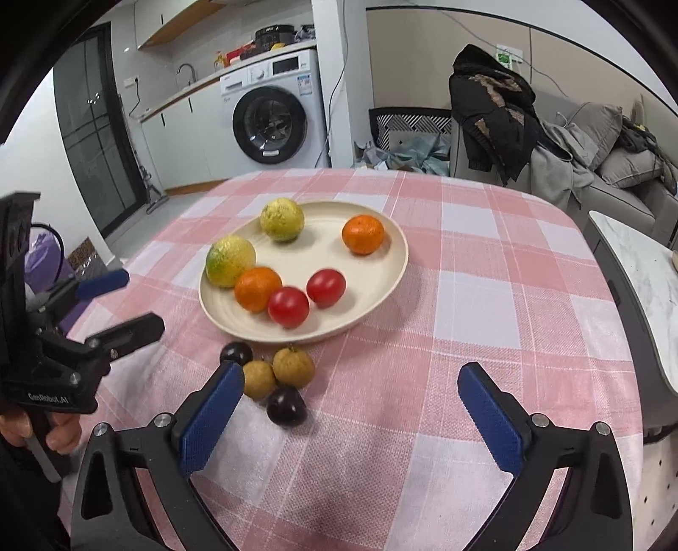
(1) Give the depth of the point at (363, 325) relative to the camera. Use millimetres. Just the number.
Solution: 199
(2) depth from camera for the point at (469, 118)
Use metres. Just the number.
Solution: 0.685
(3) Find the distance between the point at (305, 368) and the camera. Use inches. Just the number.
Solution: 6.0
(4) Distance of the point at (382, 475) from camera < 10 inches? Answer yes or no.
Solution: Yes.
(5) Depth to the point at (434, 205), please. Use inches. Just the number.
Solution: 12.7
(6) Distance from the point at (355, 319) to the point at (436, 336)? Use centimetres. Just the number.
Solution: 6.5
